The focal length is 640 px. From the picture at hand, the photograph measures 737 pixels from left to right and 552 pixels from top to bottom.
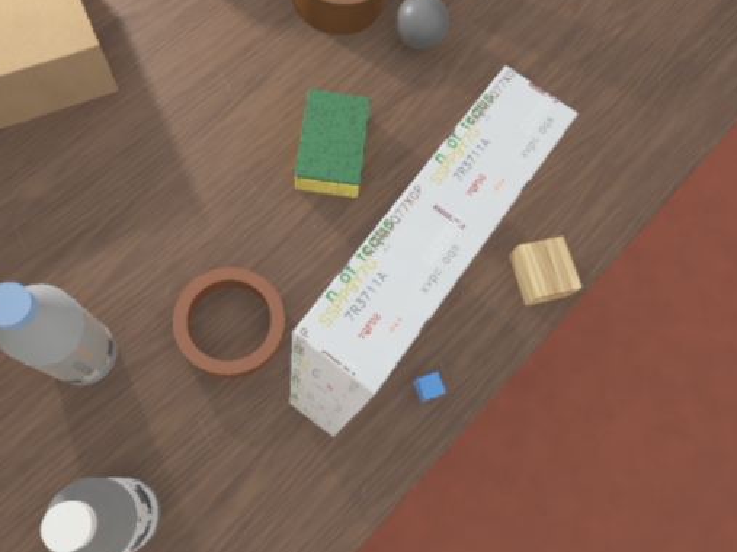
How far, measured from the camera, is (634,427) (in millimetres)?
1250

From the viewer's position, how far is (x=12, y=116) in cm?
62.2

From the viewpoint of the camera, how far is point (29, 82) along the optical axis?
0.59m

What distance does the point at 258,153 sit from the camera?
2.153 feet

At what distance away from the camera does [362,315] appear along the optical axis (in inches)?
12.40

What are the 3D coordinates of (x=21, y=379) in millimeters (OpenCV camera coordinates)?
(-310, 93, 559)

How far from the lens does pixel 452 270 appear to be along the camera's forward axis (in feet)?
1.08

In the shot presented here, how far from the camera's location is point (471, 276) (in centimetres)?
64.2

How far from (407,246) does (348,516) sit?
1.062 ft

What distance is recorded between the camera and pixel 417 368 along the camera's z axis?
0.61 metres

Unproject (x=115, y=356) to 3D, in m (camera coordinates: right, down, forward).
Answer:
(-0.230, 0.073, 0.573)
